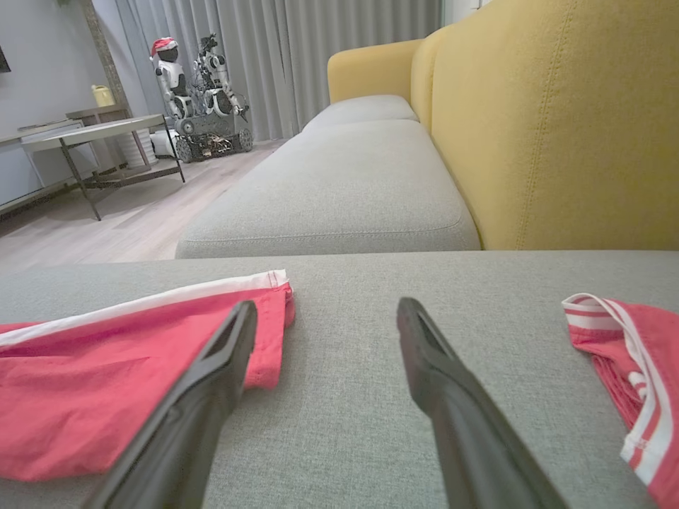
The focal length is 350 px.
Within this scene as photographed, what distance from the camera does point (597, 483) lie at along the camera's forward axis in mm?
165

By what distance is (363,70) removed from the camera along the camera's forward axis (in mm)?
2627

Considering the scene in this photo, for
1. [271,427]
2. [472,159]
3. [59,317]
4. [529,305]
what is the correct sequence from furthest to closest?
[472,159], [59,317], [529,305], [271,427]

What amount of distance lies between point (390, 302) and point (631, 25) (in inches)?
15.16

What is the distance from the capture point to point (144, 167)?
3088 millimetres

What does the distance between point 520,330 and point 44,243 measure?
2.21 metres

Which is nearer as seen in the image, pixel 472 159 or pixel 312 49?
pixel 472 159

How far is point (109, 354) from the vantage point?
0.25 meters

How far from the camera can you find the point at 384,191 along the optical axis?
2.179ft

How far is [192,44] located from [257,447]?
4.09 meters

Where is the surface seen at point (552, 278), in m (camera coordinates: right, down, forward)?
(0.199, 0.023, 0.334)

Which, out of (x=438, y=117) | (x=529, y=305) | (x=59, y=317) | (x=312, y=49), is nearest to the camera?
(x=529, y=305)

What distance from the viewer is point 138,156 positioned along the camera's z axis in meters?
3.08

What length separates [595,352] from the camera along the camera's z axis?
22.8 cm

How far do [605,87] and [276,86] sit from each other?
3.58 m

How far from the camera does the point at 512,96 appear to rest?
48.9 centimetres

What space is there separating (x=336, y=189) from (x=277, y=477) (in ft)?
1.87

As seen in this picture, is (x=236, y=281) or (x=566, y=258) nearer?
(x=236, y=281)

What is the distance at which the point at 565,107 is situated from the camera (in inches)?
16.68

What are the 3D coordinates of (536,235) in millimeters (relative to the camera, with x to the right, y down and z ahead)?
(273, -25, 500)

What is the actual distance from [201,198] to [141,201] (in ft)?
1.46

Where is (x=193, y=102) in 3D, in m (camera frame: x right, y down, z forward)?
(-1.400, -1.457, 3.379)

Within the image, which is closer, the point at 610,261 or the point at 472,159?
the point at 610,261
